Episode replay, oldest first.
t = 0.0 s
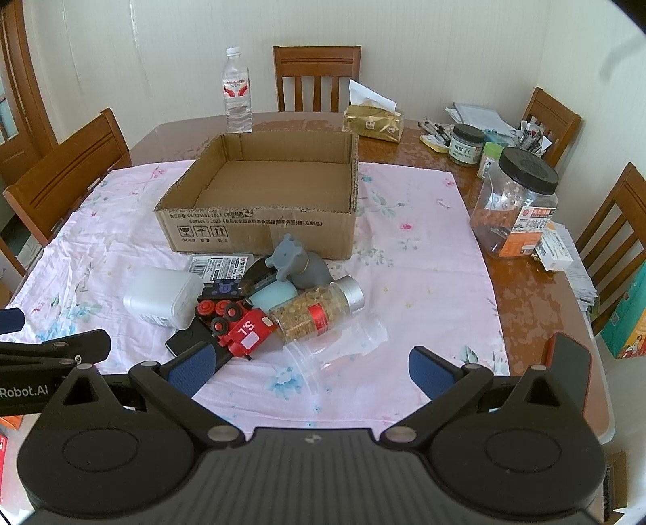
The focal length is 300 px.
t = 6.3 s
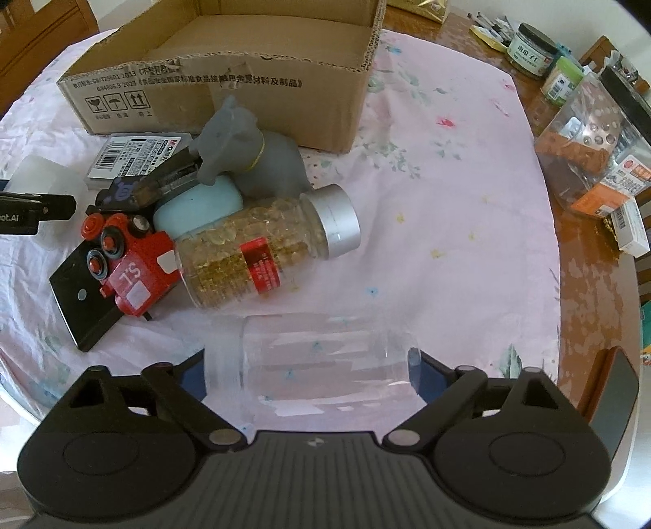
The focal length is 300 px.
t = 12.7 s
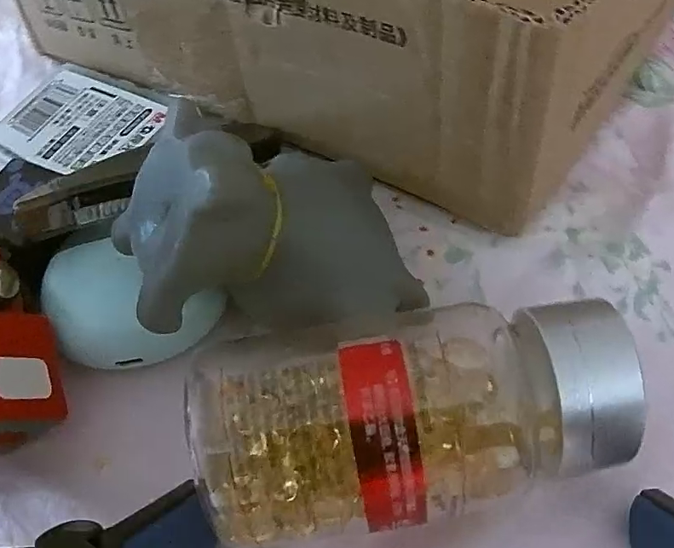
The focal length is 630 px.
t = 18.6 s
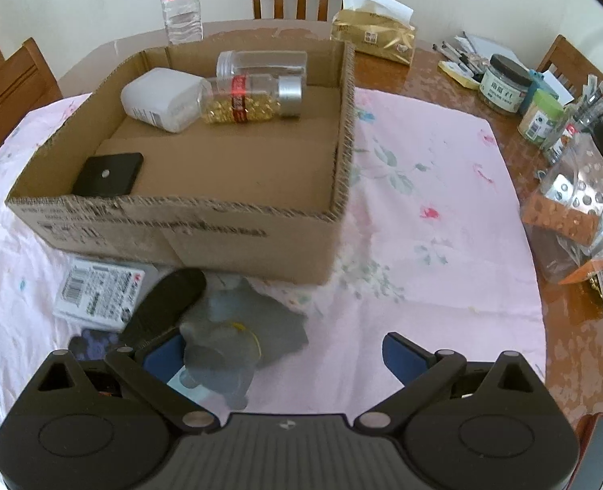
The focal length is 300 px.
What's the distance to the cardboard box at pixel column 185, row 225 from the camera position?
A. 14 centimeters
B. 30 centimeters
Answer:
A. 14 centimeters
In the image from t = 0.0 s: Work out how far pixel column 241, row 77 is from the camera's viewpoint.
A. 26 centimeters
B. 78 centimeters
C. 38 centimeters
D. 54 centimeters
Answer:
D. 54 centimeters
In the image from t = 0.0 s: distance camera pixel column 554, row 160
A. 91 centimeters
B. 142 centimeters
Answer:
A. 91 centimeters
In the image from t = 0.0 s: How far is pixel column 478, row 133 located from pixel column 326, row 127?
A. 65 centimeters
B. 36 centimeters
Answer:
B. 36 centimeters
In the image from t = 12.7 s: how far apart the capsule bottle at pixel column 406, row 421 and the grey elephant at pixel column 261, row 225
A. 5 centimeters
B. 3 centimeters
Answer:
A. 5 centimeters
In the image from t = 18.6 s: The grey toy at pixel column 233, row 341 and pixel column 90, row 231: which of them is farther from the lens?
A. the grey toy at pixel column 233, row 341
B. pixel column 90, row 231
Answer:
B. pixel column 90, row 231
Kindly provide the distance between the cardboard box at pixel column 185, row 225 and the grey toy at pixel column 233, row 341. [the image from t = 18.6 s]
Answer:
7 centimeters
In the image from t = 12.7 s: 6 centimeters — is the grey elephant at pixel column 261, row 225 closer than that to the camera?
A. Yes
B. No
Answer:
B. No
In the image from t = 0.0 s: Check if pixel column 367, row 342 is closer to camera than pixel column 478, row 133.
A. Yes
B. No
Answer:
A. Yes
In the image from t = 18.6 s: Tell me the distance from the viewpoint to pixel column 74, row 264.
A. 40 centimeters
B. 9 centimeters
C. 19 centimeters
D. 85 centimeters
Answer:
C. 19 centimeters
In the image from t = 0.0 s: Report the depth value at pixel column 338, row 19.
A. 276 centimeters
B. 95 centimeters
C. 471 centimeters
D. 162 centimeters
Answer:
B. 95 centimeters
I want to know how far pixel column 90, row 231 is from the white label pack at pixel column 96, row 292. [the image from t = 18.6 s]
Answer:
5 centimeters
